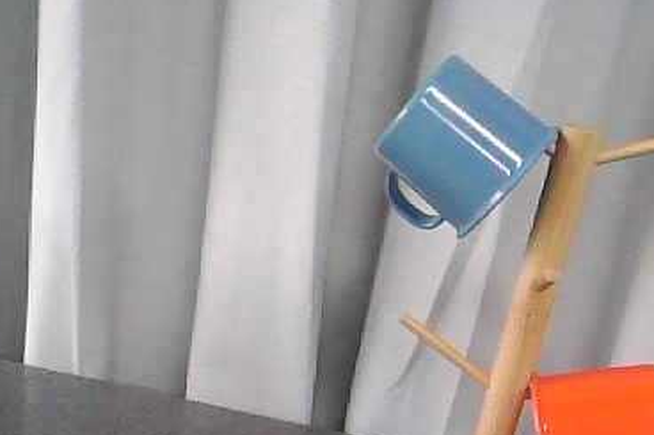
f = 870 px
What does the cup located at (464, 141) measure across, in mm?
About 65 millimetres.

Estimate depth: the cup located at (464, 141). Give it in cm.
About 42.9 centimetres.

